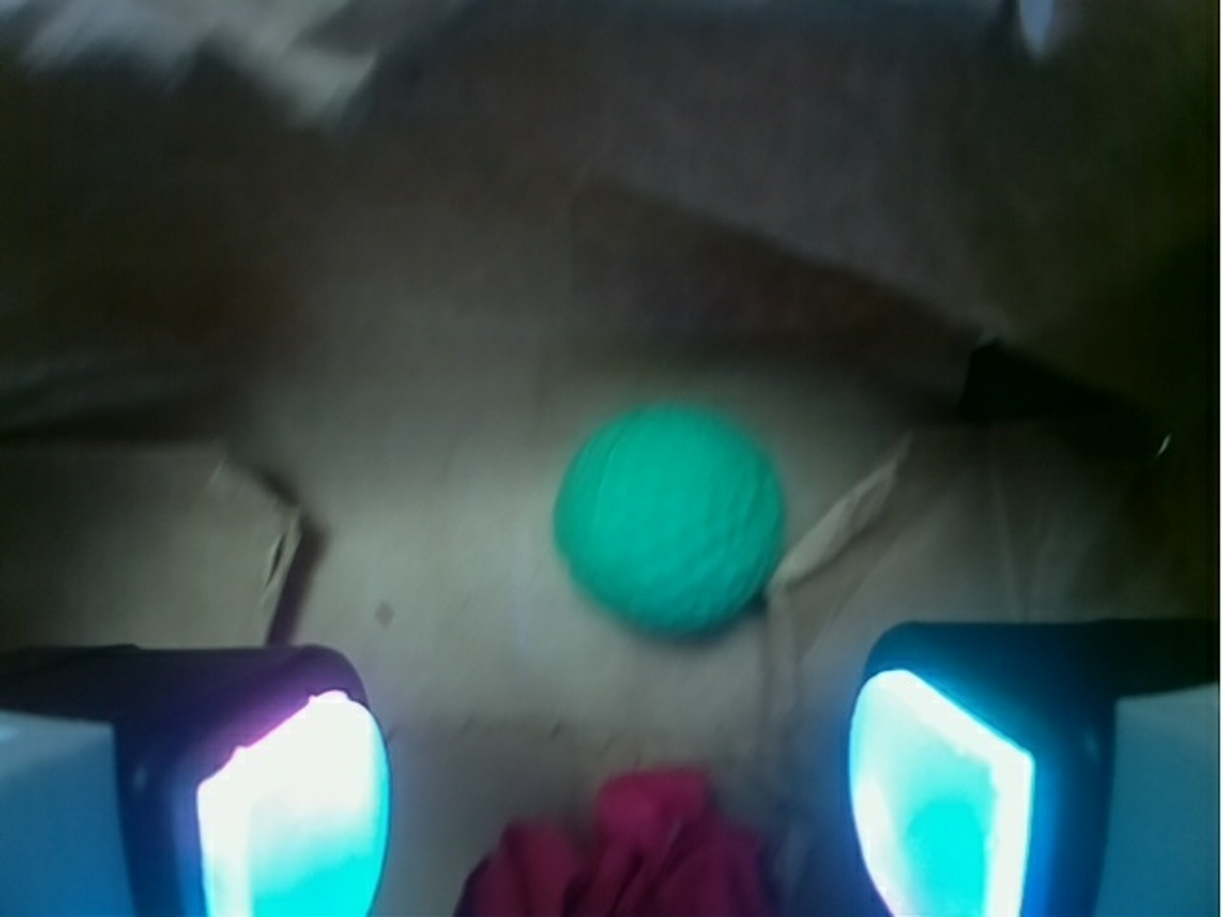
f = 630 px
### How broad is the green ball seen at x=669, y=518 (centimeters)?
3.8 centimeters

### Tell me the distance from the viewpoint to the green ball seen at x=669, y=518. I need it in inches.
4.0 inches

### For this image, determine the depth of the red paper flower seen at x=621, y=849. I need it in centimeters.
9.8 centimeters

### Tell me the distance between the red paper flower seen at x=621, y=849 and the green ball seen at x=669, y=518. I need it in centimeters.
5.3 centimeters

